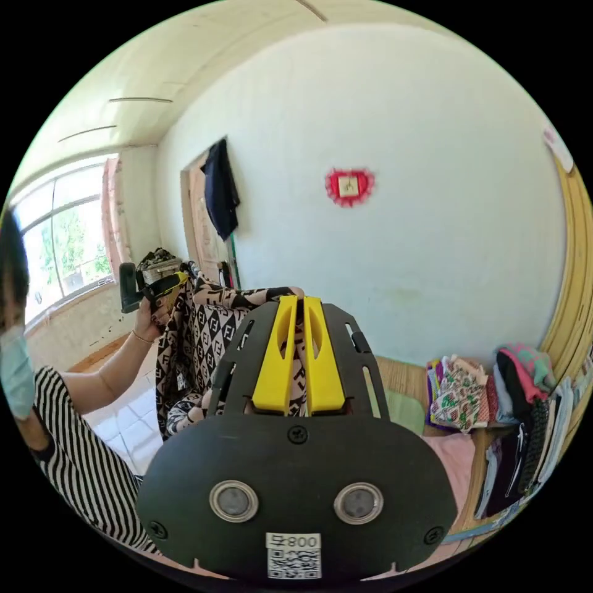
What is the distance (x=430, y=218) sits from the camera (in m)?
0.71

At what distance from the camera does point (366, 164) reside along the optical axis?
773 millimetres

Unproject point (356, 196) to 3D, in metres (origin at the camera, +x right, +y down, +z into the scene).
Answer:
(0.347, -0.623, 0.885)

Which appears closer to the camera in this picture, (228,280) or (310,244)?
(310,244)

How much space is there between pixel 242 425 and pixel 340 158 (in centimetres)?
123.2

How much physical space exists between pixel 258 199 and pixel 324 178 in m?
0.57

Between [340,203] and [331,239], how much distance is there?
24.0cm

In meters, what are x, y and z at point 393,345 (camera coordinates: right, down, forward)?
(0.670, 0.310, 1.094)

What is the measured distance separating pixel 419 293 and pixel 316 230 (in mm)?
767

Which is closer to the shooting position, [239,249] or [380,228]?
[380,228]

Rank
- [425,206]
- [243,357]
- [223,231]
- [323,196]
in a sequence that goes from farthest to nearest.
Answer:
[223,231], [323,196], [425,206], [243,357]

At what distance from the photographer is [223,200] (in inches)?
49.47

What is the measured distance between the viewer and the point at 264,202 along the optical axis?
121.6cm

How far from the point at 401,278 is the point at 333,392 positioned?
3.483ft

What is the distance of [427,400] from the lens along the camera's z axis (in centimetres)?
74.8

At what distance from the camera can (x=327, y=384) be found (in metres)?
0.07

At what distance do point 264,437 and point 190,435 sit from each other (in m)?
0.03

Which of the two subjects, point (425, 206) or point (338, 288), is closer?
point (425, 206)

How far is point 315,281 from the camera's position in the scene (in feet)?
4.10

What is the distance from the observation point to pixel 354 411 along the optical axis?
0.06 meters

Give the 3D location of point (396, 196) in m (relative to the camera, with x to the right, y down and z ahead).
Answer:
(0.548, -0.584, 0.768)

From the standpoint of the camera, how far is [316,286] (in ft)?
4.14

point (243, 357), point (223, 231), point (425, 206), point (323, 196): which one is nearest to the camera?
point (243, 357)
